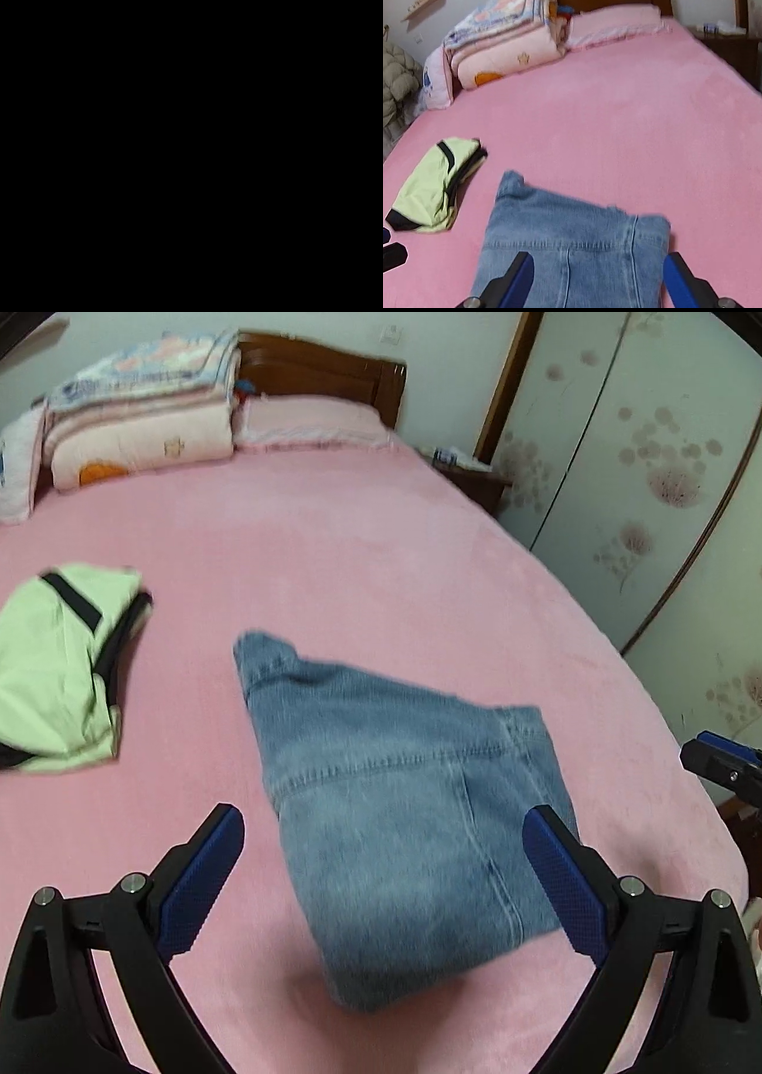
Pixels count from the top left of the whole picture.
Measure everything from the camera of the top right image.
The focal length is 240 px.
**Question:** dist the folded green garment near (435, 188) to the pink bed near (676, 141) in millimetres? No need to be exact. Just the number.
**Answer:** 583

**Question:** The surface at (714, 2) or the pink bed near (676, 141), farther from camera?
**Answer:** surface at (714, 2)

**Question:** From this vantage point, how far off is the surface at (427, 288) in millimetres? No need to be exact. Just the number.
**Answer:** 352

**Question:** Range to the surface at (617, 252) in millimetres? No need to be exact. Just the number.
**Answer:** 301

**Question:** From the viewpoint of this shot, is the folded green garment near (435, 188) under 200 millimetres away?
**Answer:** No.

**Question:** Say the depth of the surface at (405, 124). (in millimetres) No need to be exact. Just the number.
**Answer:** 1839

**Question:** How much distance separates the camera from the surface at (687, 164) in millimetres? No need to be exact. Just the number.
**Answer:** 410

